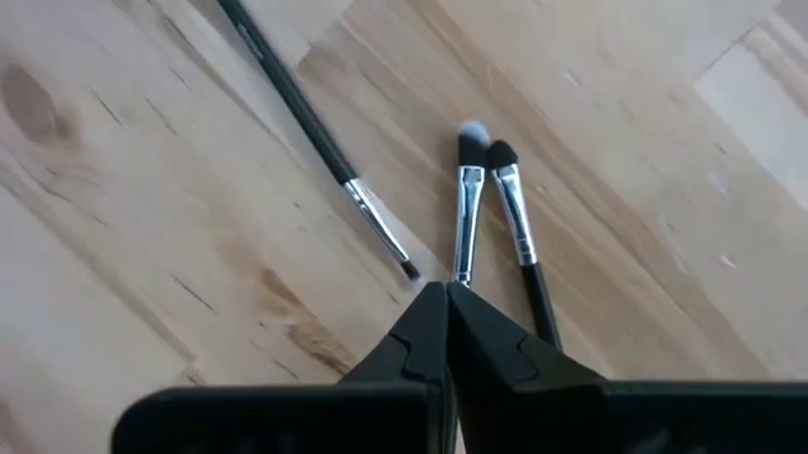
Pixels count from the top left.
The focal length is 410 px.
Operator: Give the distance from the end effector fingertips to the thin brush at (472,136).
Robot: Approx. 4.9 cm.
Operator: Give the distance from the end effector fingertips to the dark handle at (273,67).
Robot: Approx. 8.9 cm.
